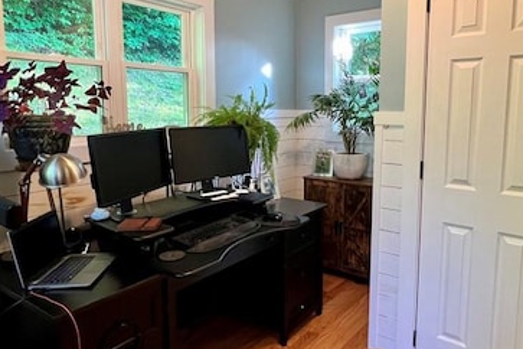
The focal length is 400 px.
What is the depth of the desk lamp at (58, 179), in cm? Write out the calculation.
Edge pixels: (84, 163), (62, 238)
Physical span ≈ 27.3 cm
Apparent span = sqrt((84 - 62)^2 + (238 - 163)^2) = 78 px
Distance = focal length * physical span / apparent span = 400 * 27.3 / 78 = 140.0 cm
